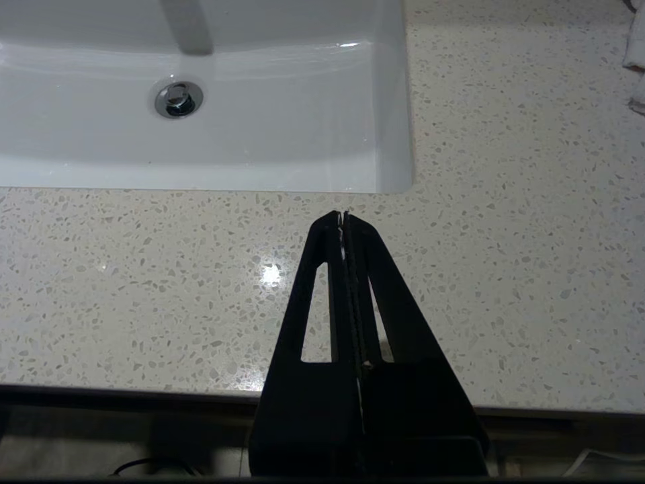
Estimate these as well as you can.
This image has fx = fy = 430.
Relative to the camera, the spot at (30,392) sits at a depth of 20.6 cm.
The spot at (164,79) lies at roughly 49.3 cm from the camera.
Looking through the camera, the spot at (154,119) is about 46.5 cm away.
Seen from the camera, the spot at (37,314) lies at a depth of 22.3 cm.
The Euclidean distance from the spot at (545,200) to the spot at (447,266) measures 7.0 cm.
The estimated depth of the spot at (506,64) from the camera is 29.6 cm.
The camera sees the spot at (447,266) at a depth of 22.1 cm.
